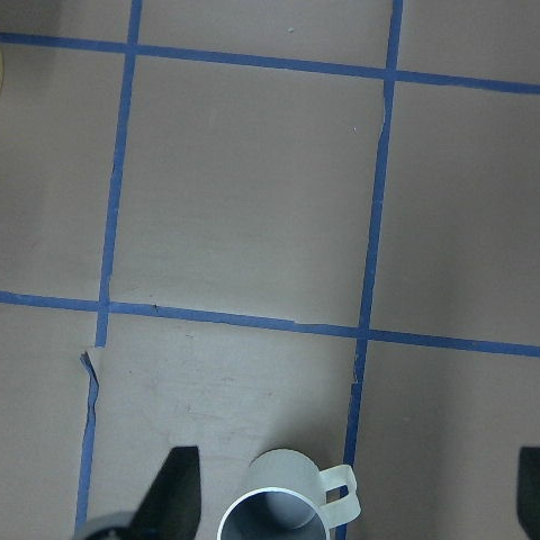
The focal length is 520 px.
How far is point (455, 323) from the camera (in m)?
0.477
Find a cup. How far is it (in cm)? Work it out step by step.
Location: (280, 505)
Opposite edges: (240, 494), (356, 494)
Size in the image = 356 - 240 = 116 px
Real size: about 9.7 cm
Depth = focal length * real size / size in the image = 520 * 9.7 / 116 = 43.5 cm
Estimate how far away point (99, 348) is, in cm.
48.2
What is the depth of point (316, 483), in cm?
44.3
